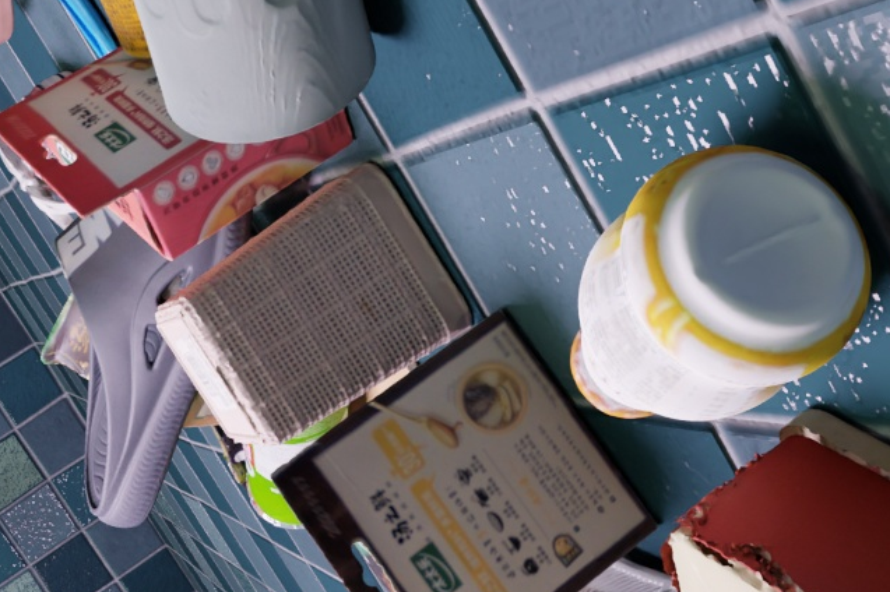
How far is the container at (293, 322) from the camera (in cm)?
59.5
